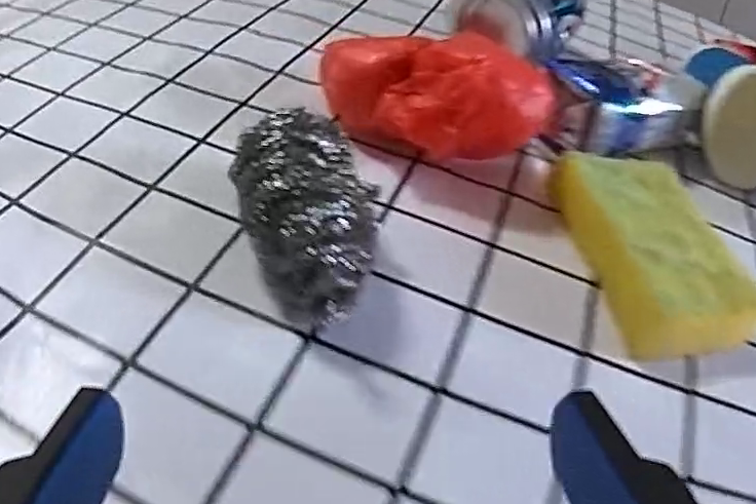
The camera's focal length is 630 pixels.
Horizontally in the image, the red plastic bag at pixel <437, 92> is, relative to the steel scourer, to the right.
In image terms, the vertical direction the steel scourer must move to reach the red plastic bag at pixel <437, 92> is up.
